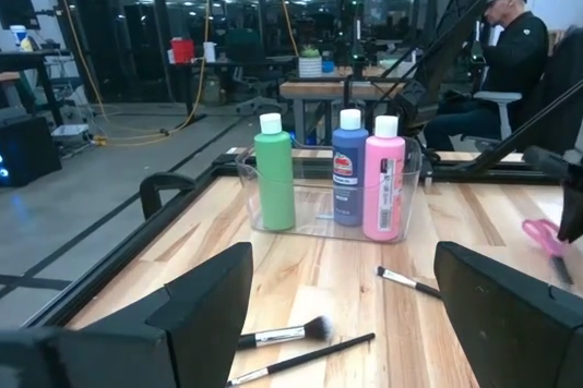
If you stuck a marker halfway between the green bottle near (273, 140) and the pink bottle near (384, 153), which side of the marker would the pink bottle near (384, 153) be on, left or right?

right

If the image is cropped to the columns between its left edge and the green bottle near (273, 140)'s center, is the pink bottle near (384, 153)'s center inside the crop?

no

